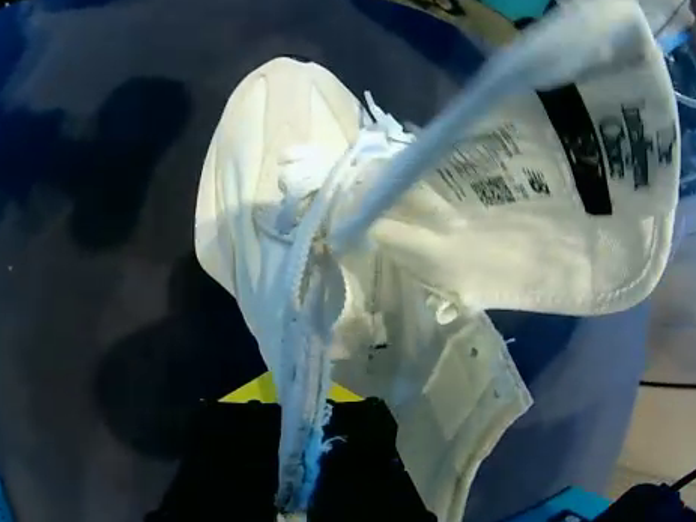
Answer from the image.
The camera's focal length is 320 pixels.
how far away is the surface at 149,489 from the camera in this shot
Use mm.
Answer: 176 millimeters
how far away is the surface at 400,23 from the camera in this shot
Use mm.
Answer: 305 millimeters
how far away is the surface at 429,30 from the camera in this shot
Use mm.
Answer: 317 millimeters
how far away is the surface at 93,152 from the camera in this shot
Use mm.
Answer: 195 millimeters
how far away is the surface at 29,306 from the camera in this shot
Use mm.
Answer: 163 millimeters
how far away is the surface at 130,388 from the camera in this shot
Use mm.
Answer: 186 millimeters
The surface at 63,242 — depth (mm)?
Answer: 181 millimeters
Distance between the surface at 429,30 and the surface at 63,242 please
Use mm.
Answer: 459 millimeters
